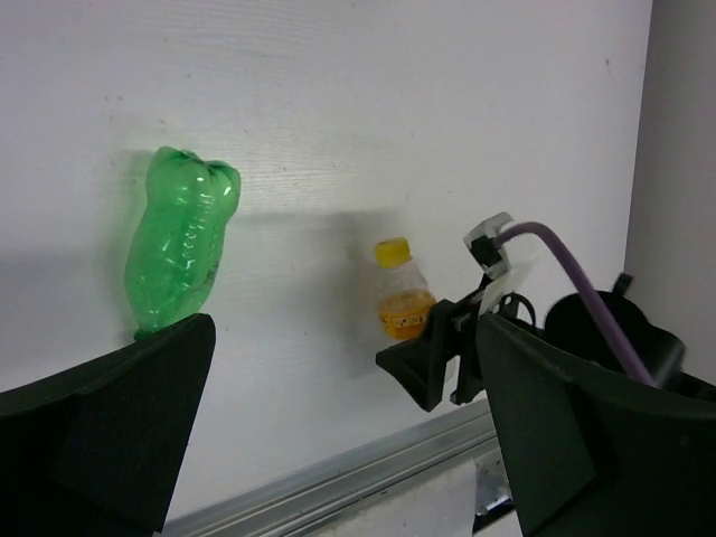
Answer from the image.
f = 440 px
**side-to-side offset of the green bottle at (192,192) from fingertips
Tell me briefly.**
Something like 10.6 centimetres to the left.

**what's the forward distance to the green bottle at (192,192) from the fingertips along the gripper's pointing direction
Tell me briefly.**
14.5 centimetres more.

